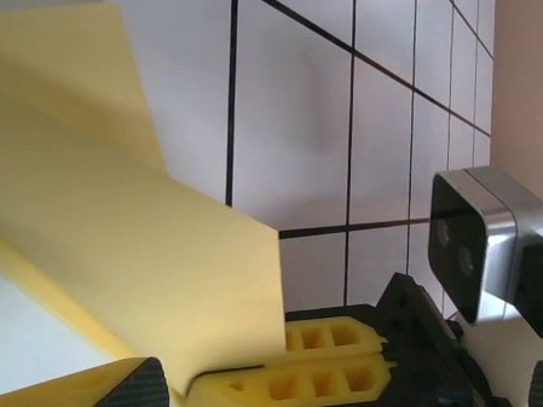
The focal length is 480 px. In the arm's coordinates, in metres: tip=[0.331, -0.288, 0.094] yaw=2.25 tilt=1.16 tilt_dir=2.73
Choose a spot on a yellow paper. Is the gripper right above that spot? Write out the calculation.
Yellow paper: pixel (151, 267)
Going straight down, the gripper lands at: (85, 328)
Error right in the picture ≈ 0.004 m
Error up in the picture ≈ 0.017 m
Picture right, in the arm's axes = (cos(yaw), sin(yaw)) = (cos(2.25), sin(2.25)) = (-0.628, 0.778)
Picture up, in the arm's axes = (-sin(yaw), cos(yaw)) = (-0.778, -0.628)
Move = error right × picture right + error up × picture up = 0.004 × (-0.628, 0.778) + 0.017 × (-0.778, -0.628) = (-0.016, -0.008) m
Target = tip + move = (0.331, -0.288) + (-0.016, -0.008) = (0.315, -0.296) m
Length of the move = √((-0.016)² + (-0.008)²) = 0.018 m
Lined up (within 0.02 m)? 0.018 < 0.02, so yes
